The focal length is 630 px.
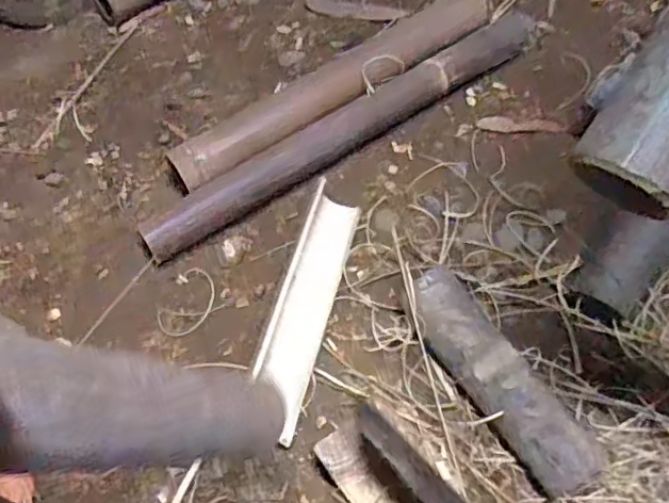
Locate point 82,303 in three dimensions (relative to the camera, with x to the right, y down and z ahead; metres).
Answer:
(-0.343, 0.070, 0.831)

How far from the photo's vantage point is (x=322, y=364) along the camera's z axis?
759 mm

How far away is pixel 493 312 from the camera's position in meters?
0.789

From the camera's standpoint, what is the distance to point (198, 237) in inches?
33.93

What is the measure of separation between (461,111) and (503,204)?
18.7cm

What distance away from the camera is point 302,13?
3.650 feet

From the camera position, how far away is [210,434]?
436mm

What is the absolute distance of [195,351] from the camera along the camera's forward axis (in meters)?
0.790

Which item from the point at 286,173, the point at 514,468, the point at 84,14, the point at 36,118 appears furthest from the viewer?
the point at 84,14

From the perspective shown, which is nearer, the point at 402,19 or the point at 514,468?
the point at 514,468

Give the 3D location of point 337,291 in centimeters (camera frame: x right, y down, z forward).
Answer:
(0.3, 5.1, 80.2)

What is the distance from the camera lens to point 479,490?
0.677 m

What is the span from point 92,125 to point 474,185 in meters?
0.617

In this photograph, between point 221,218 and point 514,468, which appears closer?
point 514,468

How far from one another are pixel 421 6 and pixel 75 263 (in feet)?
2.331

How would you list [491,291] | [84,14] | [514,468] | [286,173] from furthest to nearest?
1. [84,14]
2. [286,173]
3. [491,291]
4. [514,468]

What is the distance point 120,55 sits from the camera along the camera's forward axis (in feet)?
3.559

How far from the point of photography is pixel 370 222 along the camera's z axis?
865 millimetres

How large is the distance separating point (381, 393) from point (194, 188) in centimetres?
38.7

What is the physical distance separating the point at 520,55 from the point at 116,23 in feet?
2.299

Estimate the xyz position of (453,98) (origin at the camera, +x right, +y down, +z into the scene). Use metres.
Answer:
(0.184, -0.238, 0.993)

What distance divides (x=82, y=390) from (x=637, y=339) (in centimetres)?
64.7

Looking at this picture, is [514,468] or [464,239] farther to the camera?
[464,239]
